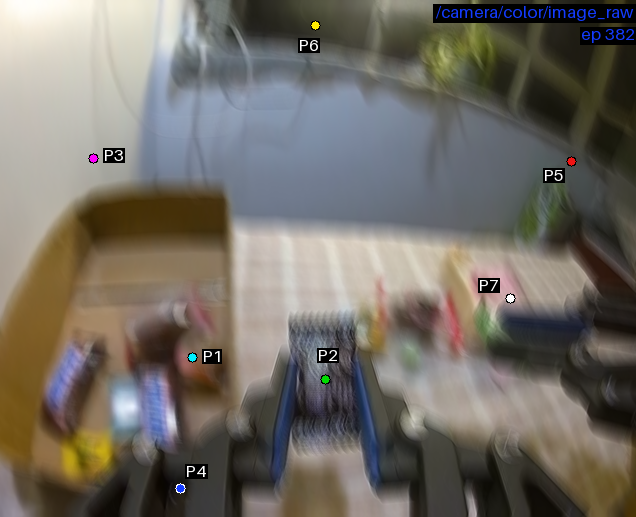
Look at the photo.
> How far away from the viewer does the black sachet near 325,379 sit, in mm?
115 mm
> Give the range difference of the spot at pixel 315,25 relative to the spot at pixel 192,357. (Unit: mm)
556 mm
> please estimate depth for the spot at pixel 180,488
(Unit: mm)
59 mm
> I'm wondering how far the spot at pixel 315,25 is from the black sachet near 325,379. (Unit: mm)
967 mm
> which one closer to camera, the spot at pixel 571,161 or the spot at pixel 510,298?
the spot at pixel 510,298
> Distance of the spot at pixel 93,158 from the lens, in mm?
360 mm
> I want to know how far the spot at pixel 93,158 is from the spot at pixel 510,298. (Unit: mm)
567 mm
